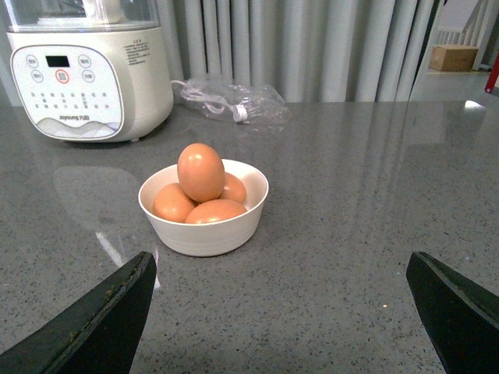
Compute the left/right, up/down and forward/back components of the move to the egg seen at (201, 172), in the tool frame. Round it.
Left by 2 in, then down by 2 in, then forward by 6 in.
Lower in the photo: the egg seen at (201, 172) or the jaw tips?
The jaw tips.
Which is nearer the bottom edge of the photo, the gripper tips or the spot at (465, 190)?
The gripper tips.
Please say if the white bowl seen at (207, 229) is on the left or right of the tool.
Left.
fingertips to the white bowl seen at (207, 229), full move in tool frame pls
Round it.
Left by 2 in, then down by 3 in, then forward by 5 in.
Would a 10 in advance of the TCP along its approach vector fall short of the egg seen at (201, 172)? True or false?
False.
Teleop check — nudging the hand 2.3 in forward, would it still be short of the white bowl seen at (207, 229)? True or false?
True.
